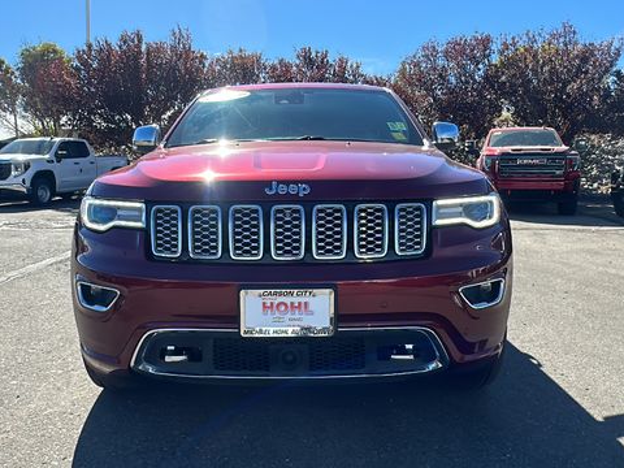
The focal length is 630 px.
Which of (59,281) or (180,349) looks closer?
(180,349)

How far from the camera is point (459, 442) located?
9.12 ft

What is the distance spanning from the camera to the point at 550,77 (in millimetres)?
18133

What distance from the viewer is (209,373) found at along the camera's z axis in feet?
8.45

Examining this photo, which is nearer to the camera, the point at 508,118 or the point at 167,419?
the point at 167,419

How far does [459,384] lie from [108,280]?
5.46ft

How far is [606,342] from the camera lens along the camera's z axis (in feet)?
14.0

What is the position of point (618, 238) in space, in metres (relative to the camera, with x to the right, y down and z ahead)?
(4.59, 0.07, 9.51)

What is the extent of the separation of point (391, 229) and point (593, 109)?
696 inches

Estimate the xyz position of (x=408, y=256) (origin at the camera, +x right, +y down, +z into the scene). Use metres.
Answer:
(0.40, 0.09, 2.62)

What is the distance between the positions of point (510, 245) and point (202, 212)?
137cm

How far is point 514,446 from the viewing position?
276cm

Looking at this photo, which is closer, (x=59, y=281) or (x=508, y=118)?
(x=59, y=281)

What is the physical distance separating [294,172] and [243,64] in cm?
2316

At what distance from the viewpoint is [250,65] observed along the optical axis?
2492 centimetres

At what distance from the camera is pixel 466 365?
8.75 ft

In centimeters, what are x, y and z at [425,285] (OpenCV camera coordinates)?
(46, 21, 253)

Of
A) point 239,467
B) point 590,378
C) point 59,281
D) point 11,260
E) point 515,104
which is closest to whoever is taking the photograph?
point 239,467

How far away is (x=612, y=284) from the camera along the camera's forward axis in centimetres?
620

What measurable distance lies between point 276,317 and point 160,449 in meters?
0.82

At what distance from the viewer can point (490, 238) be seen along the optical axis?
107 inches

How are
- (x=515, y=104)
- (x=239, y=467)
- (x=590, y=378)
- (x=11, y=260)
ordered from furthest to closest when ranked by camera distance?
(x=515, y=104) → (x=11, y=260) → (x=590, y=378) → (x=239, y=467)

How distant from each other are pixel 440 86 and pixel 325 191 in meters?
18.4
